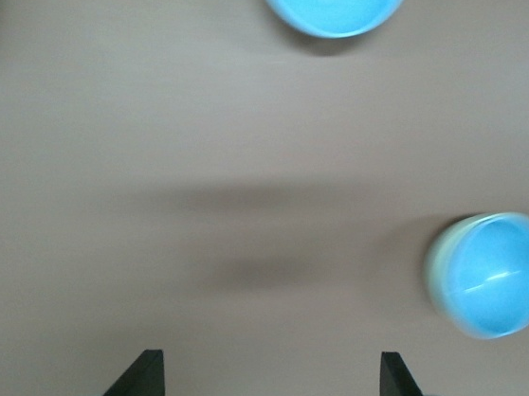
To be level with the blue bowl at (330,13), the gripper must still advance twenty-two centimetres.
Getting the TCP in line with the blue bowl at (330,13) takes four centimetres right and twenty-five centimetres up.
